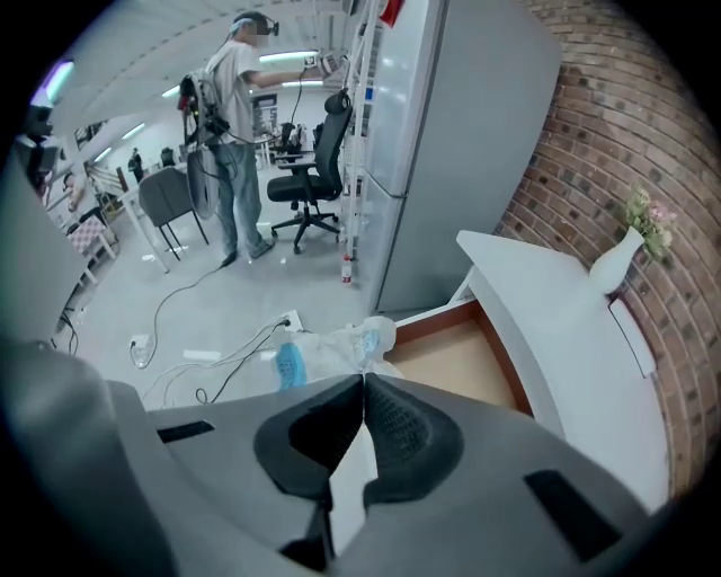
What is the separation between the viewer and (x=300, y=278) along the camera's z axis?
3.932ft

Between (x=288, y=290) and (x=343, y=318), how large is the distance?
43.2 centimetres

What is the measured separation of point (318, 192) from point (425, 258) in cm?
95.8

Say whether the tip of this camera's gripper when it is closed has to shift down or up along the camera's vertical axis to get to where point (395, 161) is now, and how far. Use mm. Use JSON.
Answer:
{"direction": "up", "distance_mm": 439}

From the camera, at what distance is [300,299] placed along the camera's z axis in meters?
1.084

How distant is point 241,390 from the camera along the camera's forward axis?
67.6cm

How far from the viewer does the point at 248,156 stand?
2.647 feet

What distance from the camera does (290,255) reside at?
1.357 metres

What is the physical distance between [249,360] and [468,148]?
4.334 ft

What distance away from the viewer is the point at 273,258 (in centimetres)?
131.0

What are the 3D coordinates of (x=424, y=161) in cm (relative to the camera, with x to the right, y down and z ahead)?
(18.7, -38.9, 44.0)

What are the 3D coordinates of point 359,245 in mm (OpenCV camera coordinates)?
(-22, -289, 1121)

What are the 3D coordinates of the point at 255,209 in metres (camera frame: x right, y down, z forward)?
(-0.791, -0.583, 1.070)

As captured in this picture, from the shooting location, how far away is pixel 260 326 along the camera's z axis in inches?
36.28

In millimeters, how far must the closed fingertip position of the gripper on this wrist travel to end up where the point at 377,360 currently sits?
31

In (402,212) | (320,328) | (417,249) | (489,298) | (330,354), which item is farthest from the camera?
(320,328)

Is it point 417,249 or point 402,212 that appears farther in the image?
point 417,249

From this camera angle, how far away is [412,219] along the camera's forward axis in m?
0.597

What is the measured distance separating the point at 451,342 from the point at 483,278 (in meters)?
0.209

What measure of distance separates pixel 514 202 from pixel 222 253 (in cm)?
213.0

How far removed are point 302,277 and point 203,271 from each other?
914 mm

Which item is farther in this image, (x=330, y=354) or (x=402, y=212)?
(x=402, y=212)

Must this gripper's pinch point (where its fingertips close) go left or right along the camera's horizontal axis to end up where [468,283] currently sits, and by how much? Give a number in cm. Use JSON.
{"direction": "right", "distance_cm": 21.9}

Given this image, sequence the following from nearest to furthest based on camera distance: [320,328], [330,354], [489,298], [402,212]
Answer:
[330,354], [489,298], [402,212], [320,328]

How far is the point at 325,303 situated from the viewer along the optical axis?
108.5cm

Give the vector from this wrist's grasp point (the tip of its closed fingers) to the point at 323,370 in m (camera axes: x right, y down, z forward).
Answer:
(-0.024, 0.011, 0.019)

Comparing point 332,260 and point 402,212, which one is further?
point 332,260
